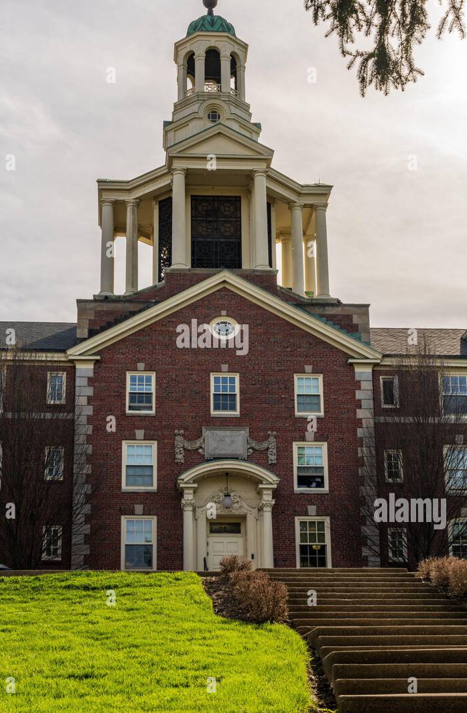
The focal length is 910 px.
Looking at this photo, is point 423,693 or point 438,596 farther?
point 438,596

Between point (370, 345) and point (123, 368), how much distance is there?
9.50m

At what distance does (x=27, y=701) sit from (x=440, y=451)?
839 inches

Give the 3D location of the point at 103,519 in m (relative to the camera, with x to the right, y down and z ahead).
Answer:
(-4.39, 5.50, 30.57)

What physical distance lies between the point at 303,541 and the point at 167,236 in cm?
1509

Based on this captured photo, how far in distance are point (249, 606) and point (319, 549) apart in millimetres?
13603

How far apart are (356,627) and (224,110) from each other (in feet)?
102

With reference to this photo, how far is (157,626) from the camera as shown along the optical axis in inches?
659

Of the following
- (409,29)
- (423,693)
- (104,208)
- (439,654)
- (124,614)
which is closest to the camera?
(409,29)

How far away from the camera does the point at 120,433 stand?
3160 centimetres

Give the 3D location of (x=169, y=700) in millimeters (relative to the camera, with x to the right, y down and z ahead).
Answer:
(-814, 4400, 11575)

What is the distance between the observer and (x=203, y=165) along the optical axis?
123 ft

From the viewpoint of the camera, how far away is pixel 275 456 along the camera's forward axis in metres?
31.7

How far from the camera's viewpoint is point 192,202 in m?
39.4

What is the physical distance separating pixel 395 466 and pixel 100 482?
10248mm

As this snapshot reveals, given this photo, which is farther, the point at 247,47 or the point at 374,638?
the point at 247,47

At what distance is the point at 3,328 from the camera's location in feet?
123

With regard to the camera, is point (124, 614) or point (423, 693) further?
point (124, 614)

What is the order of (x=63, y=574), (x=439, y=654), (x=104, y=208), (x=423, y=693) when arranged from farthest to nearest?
(x=104, y=208), (x=63, y=574), (x=439, y=654), (x=423, y=693)

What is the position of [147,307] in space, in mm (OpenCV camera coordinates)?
(-3229, -1854, 34243)

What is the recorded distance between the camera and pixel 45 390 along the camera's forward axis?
3077 cm

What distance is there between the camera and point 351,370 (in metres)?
33.4

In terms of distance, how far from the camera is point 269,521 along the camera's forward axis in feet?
101
